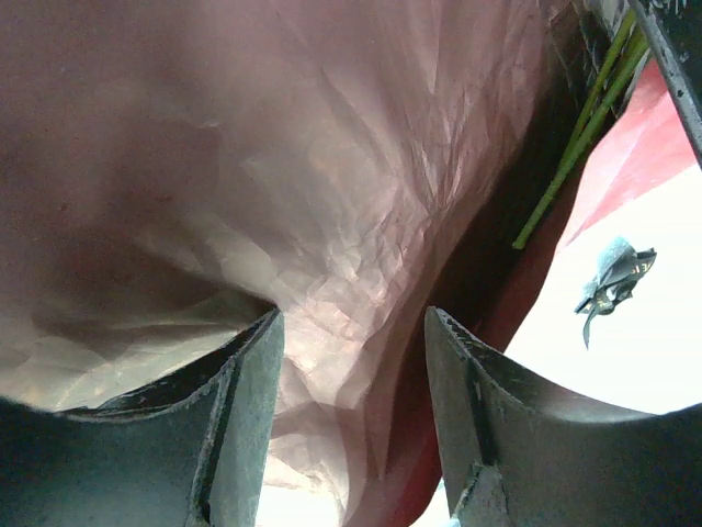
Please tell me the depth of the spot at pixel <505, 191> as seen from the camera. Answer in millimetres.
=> roughly 210 millimetres
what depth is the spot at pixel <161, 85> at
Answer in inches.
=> roughly 3.4 inches
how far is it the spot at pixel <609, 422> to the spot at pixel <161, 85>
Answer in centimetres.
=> roughly 9.3 centimetres
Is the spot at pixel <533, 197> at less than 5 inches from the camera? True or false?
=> false
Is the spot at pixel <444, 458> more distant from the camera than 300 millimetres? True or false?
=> false
